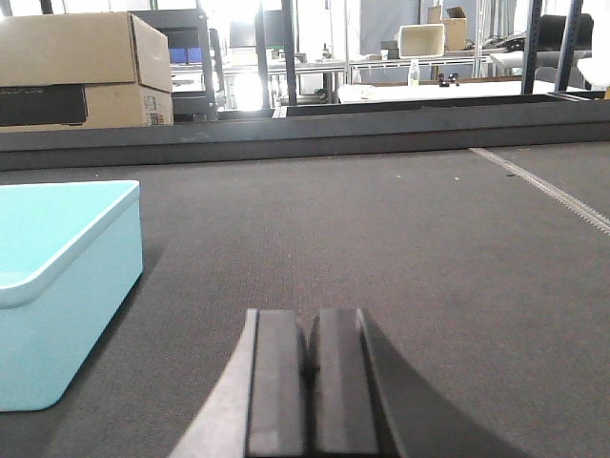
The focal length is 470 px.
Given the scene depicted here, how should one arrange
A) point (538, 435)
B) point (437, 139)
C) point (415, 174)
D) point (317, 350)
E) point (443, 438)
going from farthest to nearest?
point (437, 139) → point (415, 174) → point (538, 435) → point (317, 350) → point (443, 438)

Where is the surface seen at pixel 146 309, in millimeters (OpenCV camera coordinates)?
(-147, 90, 445)

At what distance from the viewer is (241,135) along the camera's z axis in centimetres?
93.3

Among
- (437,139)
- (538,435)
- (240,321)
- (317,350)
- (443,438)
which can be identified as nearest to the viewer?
(443,438)

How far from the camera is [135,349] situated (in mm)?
388

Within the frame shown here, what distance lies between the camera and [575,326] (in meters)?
0.384

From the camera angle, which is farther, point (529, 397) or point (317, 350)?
point (529, 397)

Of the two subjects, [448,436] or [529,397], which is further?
[529,397]

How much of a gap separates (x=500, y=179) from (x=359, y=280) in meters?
0.396

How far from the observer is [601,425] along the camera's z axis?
11.37 inches

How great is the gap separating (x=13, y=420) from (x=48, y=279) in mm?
99

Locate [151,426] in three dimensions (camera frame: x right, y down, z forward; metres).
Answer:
(-0.099, 0.139, 0.311)

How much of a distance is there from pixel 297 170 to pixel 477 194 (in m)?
0.322

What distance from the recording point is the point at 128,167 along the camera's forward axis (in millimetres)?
939

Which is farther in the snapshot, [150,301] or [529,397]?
[150,301]

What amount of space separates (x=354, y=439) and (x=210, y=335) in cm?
34.4

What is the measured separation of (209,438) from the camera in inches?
2.90

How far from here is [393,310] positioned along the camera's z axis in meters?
0.421

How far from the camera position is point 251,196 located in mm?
743

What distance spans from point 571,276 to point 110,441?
421 mm

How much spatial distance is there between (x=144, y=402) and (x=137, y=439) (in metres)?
0.033

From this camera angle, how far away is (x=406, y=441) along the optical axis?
0.223ft

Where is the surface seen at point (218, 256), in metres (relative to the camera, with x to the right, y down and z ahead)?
(-0.098, 0.049, 0.546)
